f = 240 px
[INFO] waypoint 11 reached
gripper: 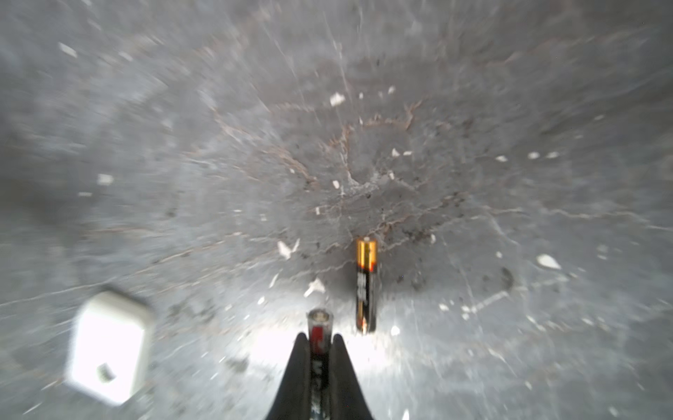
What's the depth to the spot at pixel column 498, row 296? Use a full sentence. The scene depth at the spot at pixel column 498, row 296 is 11.4 cm.
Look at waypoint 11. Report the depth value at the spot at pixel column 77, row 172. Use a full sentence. The distance between the camera and the spot at pixel column 77, row 172 comes out to 13.8 cm.
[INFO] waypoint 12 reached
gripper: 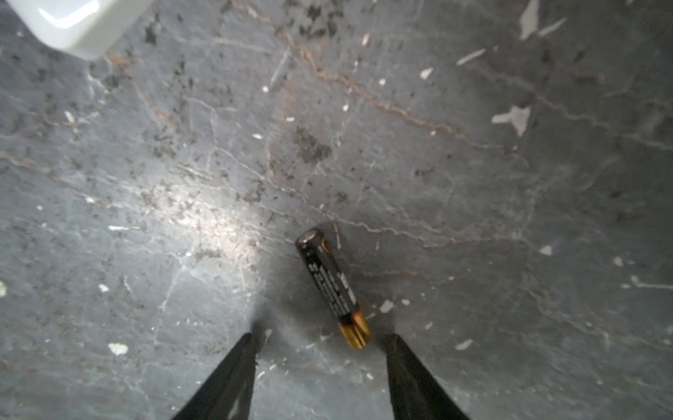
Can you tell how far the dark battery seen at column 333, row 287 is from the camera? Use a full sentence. The dark battery seen at column 333, row 287 appears at a camera distance of 8.5 cm.
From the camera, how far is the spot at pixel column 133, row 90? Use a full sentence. The camera is separated from the spot at pixel column 133, row 90 by 7.3 cm.
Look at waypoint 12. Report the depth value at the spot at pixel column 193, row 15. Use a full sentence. Along the camera's viewing axis, the spot at pixel column 193, row 15 is 6.7 cm out.
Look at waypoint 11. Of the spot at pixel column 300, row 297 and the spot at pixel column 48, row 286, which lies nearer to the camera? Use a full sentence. Comparing the spot at pixel column 300, row 297 and the spot at pixel column 48, row 286, the smaller distance from the camera belongs to the spot at pixel column 300, row 297.
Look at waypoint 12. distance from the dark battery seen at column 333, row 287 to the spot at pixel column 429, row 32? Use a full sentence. The distance separating the dark battery seen at column 333, row 287 and the spot at pixel column 429, row 32 is roughly 8.0 cm.
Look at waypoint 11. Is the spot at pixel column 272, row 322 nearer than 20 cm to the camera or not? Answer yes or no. Yes.
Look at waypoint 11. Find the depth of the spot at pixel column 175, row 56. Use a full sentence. The spot at pixel column 175, row 56 lies at roughly 12.5 cm from the camera.
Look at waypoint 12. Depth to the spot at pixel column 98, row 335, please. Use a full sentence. The distance from the camera to the spot at pixel column 98, row 335 is 9.8 cm.
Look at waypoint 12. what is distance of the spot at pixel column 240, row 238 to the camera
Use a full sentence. Looking through the camera, the spot at pixel column 240, row 238 is about 8.5 cm away.
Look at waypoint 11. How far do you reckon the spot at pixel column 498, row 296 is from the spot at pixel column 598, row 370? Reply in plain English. Straight-line distance, the spot at pixel column 498, row 296 to the spot at pixel column 598, row 370: 5.5 cm.
